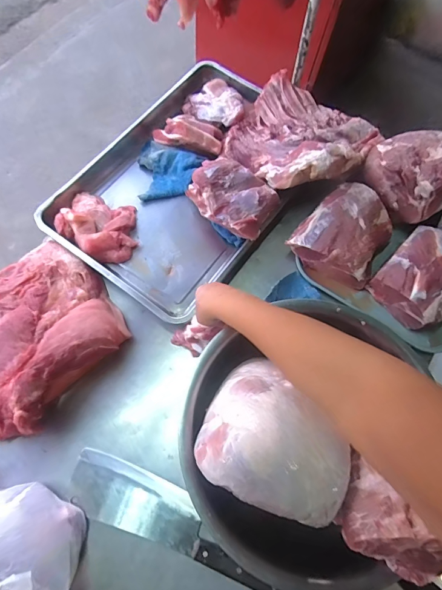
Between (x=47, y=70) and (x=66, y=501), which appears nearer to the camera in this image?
(x=66, y=501)

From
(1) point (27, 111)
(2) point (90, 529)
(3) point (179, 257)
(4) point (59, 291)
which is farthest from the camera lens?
(1) point (27, 111)

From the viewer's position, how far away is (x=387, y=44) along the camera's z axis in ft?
5.640

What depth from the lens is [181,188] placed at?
76.3 cm

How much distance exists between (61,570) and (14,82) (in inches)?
87.87

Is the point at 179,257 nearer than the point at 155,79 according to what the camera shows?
Yes

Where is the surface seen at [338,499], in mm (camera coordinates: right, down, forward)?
(142, 247, 425)

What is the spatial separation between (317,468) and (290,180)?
503 mm

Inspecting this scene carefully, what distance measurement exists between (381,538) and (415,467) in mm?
217

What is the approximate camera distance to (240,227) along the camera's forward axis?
665 millimetres

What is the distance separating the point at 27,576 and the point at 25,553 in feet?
0.121

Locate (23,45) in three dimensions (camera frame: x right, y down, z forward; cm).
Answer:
(-120.1, -151.4, 213.4)

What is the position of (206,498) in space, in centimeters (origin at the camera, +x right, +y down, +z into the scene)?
(-1.9, 26.6, 45.9)

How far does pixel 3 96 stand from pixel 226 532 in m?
2.255

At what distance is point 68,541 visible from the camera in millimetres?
497

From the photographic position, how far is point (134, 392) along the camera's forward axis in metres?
0.632

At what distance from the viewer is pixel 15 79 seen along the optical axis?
188.9 centimetres

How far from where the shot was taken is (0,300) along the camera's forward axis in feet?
2.017

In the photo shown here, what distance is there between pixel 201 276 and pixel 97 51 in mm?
1921

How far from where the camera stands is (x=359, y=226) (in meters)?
0.659

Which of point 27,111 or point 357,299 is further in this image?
point 27,111

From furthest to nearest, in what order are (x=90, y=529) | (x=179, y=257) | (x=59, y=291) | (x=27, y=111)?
(x=27, y=111) → (x=179, y=257) → (x=59, y=291) → (x=90, y=529)

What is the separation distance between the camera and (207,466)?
40.1 cm
